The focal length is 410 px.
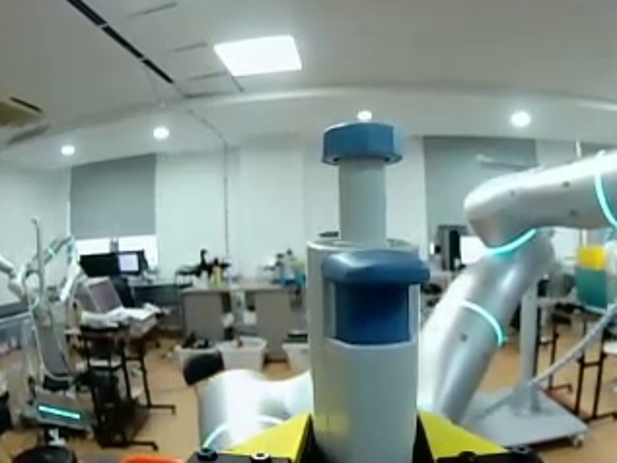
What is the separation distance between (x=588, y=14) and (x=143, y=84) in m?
3.571

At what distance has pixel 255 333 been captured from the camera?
151.58 inches

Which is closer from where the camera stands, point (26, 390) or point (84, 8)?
point (84, 8)

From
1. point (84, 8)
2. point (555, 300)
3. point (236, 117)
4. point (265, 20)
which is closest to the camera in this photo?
point (84, 8)

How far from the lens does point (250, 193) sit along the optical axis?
17.395ft

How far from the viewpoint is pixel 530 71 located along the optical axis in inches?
123.61

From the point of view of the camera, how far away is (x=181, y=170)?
5562 mm

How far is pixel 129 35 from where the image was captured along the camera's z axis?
246.5 cm

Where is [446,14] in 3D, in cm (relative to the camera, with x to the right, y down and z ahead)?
(86.9, -147.0, 237.8)

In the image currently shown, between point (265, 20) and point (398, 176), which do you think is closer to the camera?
point (265, 20)

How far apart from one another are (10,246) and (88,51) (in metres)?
3.436

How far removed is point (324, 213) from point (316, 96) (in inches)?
68.40

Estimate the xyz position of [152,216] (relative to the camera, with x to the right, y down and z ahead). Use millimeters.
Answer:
(-2216, -229, 5590)

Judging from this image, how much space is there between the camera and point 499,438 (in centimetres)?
179.9

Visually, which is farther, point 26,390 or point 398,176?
point 398,176

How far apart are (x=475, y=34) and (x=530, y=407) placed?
8.456 ft

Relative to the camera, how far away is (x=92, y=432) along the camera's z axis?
7.101ft

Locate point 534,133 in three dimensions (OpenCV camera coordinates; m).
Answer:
(2.967, -1.375, 4.836)

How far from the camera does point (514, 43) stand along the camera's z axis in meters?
2.653

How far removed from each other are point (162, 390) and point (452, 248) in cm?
372.4

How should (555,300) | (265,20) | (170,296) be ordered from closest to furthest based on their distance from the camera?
(555,300), (265,20), (170,296)

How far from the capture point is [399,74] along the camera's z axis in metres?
3.513

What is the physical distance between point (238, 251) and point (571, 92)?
434.0cm
